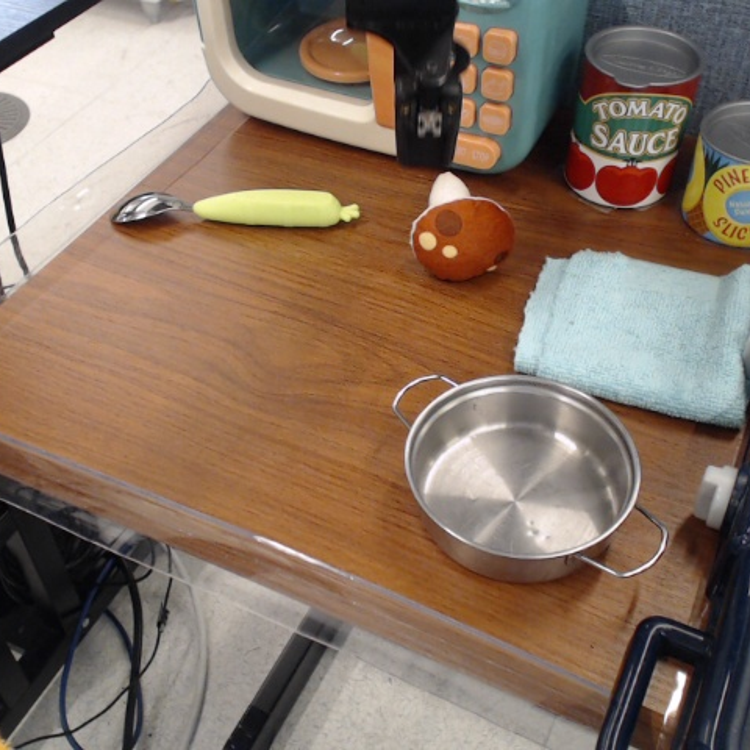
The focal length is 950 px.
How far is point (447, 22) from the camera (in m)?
0.406
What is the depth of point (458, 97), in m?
0.405
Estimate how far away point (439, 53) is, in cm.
39.7
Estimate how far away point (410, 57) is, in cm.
39.5
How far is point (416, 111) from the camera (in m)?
0.409
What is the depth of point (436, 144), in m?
0.437
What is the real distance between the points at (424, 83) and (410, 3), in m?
0.039
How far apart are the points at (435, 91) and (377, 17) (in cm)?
4.3
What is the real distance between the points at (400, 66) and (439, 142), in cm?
6.3
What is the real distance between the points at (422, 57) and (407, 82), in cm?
1.6
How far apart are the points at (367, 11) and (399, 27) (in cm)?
1.5
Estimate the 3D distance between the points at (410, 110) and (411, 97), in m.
0.007
